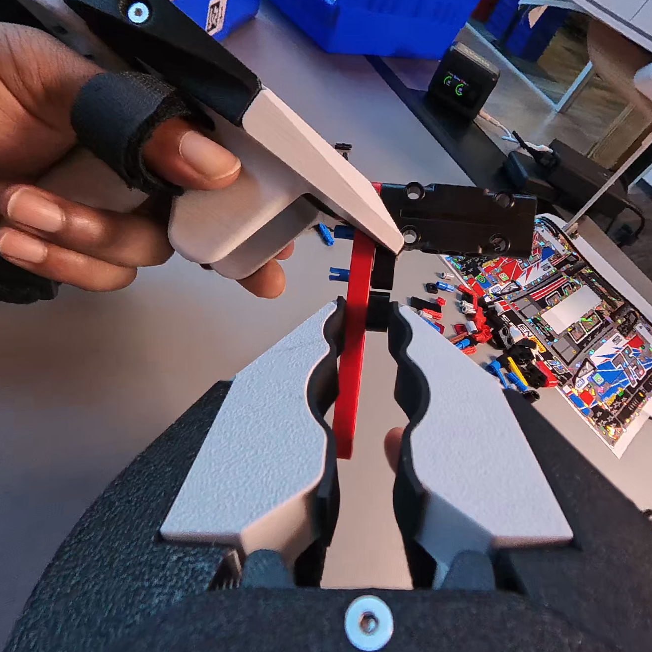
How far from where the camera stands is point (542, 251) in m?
0.368

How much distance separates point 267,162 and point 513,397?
107 millimetres

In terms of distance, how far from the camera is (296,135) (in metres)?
0.130

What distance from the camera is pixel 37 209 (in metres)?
0.143

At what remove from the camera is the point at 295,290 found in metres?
0.257

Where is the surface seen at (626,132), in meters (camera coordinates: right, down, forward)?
(1.603, -1.024, 1.984)

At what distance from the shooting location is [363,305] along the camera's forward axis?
141 mm

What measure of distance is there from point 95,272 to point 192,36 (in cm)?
8.9

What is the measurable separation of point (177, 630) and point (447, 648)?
0.107ft

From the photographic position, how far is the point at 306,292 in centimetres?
25.8

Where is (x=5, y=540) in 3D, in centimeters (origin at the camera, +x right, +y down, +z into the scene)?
(-10.7, 7.3, 14.7)

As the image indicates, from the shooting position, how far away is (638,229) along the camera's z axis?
48.2 cm

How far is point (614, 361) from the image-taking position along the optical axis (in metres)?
0.312

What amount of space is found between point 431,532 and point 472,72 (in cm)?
58.2

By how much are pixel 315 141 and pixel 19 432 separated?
155 millimetres

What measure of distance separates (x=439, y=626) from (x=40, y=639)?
0.051 m

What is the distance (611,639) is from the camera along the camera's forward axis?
45 millimetres

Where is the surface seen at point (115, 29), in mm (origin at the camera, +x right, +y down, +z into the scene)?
(-59, -86, 129)
